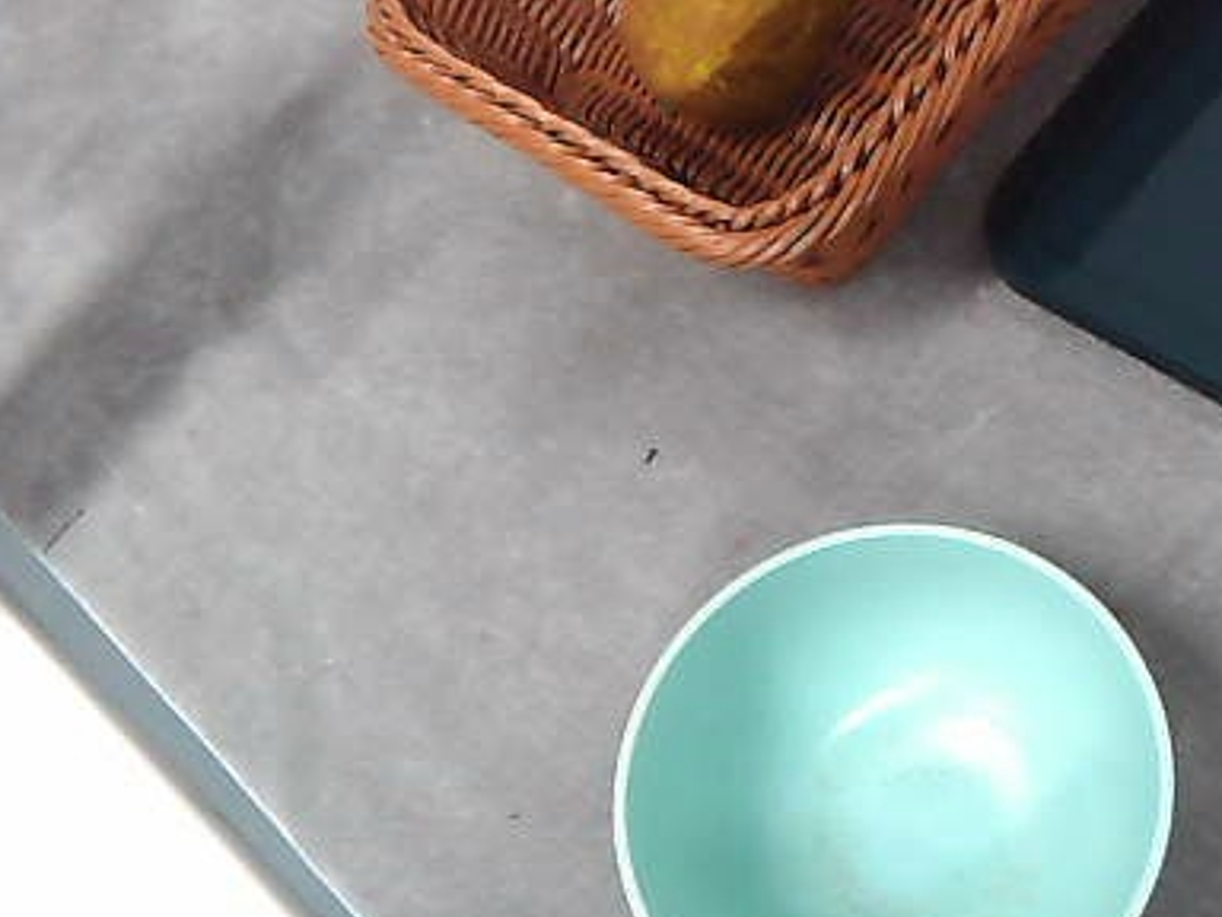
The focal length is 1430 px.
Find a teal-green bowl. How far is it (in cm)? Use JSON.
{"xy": [892, 778], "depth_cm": 35.3}
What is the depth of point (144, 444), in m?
0.485
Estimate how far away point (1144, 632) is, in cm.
35.3
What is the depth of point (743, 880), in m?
0.343
